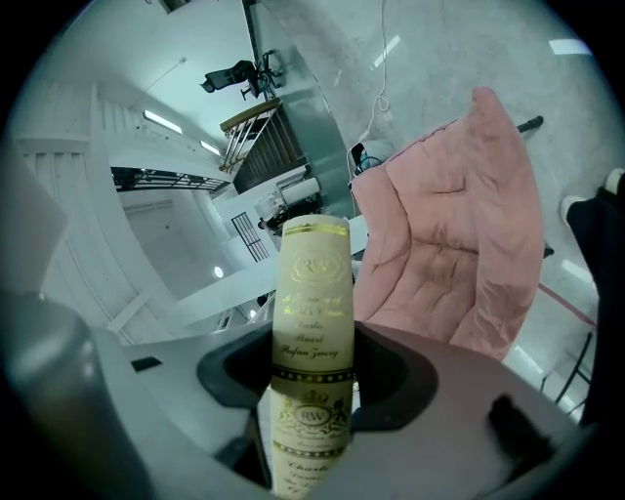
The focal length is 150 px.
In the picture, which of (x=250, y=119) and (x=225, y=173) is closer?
(x=250, y=119)

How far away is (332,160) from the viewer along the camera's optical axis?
182.3 centimetres

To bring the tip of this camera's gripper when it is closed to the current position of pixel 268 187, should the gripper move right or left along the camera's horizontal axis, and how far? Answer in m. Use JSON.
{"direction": "left", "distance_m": 1.006}

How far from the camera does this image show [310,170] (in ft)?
9.41

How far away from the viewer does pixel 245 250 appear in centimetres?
677.3

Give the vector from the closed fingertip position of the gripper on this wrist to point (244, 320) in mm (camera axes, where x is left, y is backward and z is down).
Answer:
(776, -1348, 737)

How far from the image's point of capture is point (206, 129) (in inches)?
119.40

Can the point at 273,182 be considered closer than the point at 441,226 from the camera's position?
No

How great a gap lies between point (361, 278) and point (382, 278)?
0.342 ft

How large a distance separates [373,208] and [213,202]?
7693 millimetres

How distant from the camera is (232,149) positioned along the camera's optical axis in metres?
3.51

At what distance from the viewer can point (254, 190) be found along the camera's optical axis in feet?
9.51

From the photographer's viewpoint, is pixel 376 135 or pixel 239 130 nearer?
pixel 376 135

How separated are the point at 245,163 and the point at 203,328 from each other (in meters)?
5.12

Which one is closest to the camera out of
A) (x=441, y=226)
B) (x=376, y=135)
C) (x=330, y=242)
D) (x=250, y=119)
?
(x=330, y=242)

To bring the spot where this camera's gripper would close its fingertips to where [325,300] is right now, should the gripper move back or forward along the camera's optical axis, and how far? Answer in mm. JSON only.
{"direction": "back", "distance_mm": 30}

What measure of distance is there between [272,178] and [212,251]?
541.8 centimetres

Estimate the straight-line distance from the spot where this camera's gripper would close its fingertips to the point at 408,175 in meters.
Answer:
0.62

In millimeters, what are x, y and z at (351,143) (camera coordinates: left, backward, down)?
(-308, -1089, -918)

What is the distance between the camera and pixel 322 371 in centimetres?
6.4

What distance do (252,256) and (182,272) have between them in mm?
3186

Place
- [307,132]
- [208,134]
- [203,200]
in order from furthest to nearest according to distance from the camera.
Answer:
[203,200]
[208,134]
[307,132]

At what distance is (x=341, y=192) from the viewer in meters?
2.11

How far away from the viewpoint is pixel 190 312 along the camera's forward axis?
128.2cm

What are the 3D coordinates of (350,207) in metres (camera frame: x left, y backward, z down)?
(-0.508, -2.074, -0.616)

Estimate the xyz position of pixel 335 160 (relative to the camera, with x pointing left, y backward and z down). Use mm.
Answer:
(-265, -1751, -1167)

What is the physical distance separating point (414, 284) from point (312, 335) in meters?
0.63
